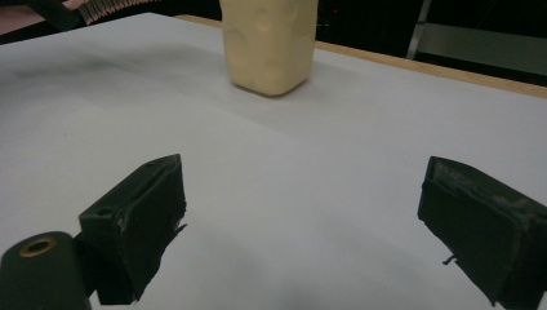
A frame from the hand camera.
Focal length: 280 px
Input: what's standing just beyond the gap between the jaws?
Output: a cream, dimpled cup-like object
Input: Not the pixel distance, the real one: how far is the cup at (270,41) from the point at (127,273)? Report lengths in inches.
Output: About 9.8 inches
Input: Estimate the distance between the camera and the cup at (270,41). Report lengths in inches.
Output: About 10.6 inches
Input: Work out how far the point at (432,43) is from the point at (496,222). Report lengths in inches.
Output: About 69.0 inches
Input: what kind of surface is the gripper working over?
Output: It's a plain white tabletop with a wood-coloured edge.
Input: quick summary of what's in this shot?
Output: A gripper's two dark jaws are open over a white surface, with a cream dimpled cup-like object ahead and a dark comb-like thing at the top left.
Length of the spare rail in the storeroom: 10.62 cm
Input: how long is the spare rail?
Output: 10.62 cm
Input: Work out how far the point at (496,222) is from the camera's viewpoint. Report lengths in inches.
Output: About 2.6 inches
